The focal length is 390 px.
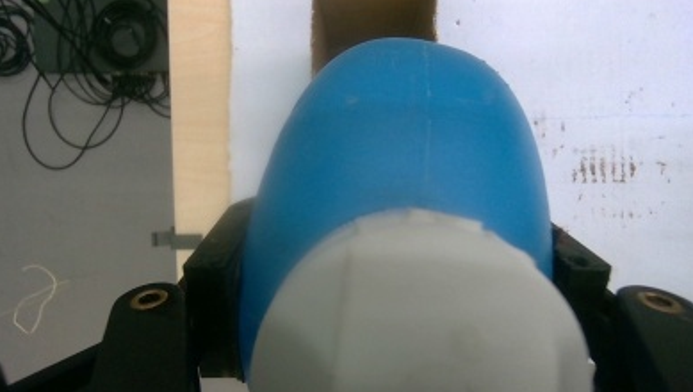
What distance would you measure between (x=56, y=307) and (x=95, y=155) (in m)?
0.51

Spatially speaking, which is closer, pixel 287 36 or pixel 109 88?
pixel 287 36

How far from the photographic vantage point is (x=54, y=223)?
1200 mm

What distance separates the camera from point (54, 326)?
4.013ft

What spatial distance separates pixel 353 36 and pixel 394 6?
7.8cm

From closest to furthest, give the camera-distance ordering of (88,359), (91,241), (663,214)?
(88,359) < (663,214) < (91,241)

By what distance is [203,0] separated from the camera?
1.611 feet

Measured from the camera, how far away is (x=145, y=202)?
117.8 cm

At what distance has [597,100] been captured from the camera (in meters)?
0.46

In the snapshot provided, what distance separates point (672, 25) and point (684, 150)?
0.14m

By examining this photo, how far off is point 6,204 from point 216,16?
3.921ft

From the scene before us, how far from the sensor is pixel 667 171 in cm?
46.0

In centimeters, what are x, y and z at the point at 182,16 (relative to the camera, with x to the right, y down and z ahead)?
(-21.2, -23.2, 49.5)

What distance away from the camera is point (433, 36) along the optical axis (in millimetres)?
314

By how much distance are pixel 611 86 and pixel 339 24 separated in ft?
1.08

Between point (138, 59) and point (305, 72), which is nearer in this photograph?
point (305, 72)

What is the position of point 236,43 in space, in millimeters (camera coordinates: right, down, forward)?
(-139, -191, 483)

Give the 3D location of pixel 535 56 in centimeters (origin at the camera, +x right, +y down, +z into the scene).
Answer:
(22.3, -16.5, 45.9)

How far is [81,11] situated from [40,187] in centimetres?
55.6

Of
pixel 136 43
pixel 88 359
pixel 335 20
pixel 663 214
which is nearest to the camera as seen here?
pixel 88 359

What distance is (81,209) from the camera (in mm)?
1192

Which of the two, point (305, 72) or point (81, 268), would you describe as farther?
point (81, 268)

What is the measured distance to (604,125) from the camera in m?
0.46
